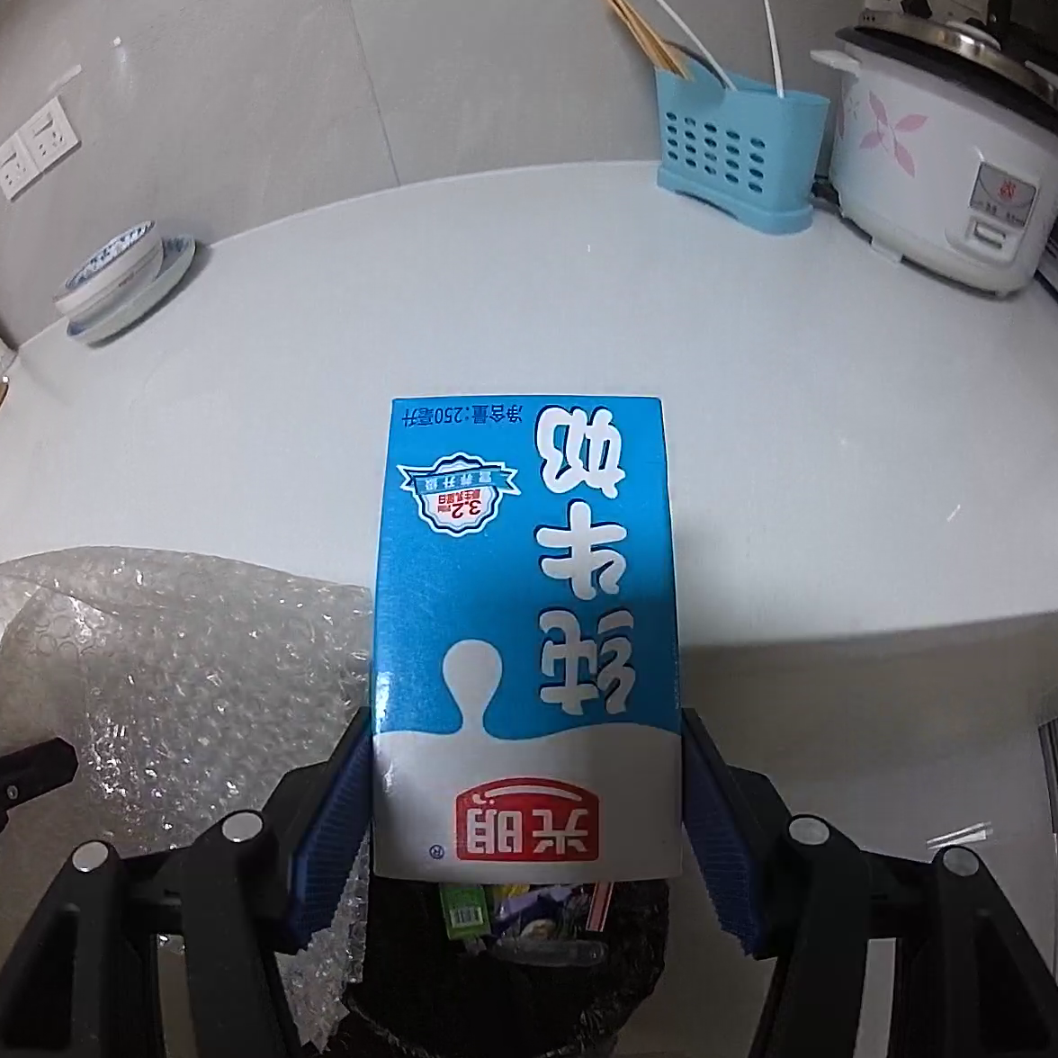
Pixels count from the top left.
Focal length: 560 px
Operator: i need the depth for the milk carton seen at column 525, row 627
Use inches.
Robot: around 4.4 in
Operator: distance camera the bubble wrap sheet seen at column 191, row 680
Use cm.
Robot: around 14.7 cm
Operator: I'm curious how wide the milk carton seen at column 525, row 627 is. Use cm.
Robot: around 6.1 cm
